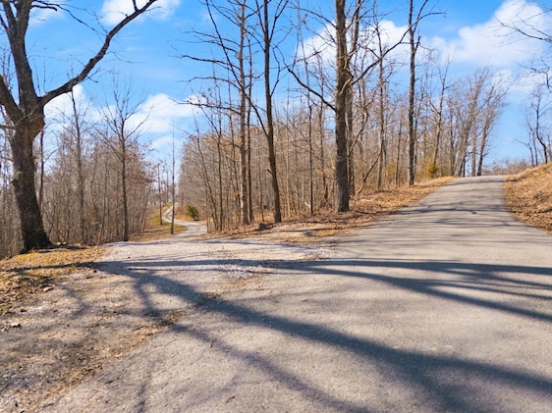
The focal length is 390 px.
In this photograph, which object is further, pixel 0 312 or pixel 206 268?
pixel 206 268

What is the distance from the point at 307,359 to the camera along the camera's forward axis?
2.81m

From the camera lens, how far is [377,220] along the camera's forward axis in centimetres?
1057

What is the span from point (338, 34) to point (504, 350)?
35.5 ft

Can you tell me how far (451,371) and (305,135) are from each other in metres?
22.9

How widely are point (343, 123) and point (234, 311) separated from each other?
9.03 meters

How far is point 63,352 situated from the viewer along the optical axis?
3.21 meters

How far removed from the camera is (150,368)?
9.36 feet

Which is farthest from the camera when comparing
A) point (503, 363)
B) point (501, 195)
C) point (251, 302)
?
point (501, 195)

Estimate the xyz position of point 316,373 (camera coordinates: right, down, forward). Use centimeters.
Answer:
(27, 111, 260)

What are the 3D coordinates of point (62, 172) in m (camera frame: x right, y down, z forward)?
(-15.72, -2.54, 28.50)

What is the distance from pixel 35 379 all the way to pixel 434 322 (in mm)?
3162

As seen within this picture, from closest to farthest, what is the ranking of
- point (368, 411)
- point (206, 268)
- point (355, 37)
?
point (368, 411) < point (206, 268) < point (355, 37)

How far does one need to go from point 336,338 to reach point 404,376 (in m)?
0.69

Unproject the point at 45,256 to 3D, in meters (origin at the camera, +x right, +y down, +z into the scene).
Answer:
(-4.07, 0.88, 6.87)

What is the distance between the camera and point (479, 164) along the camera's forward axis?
1800 inches

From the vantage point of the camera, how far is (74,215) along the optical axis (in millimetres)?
31443

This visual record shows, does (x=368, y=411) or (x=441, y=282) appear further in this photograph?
(x=441, y=282)

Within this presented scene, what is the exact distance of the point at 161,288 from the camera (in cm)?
478

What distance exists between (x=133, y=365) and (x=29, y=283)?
3156 mm

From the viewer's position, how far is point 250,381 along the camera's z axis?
2.55 meters

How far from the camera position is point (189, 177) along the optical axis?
154 ft

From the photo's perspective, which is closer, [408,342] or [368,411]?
[368,411]
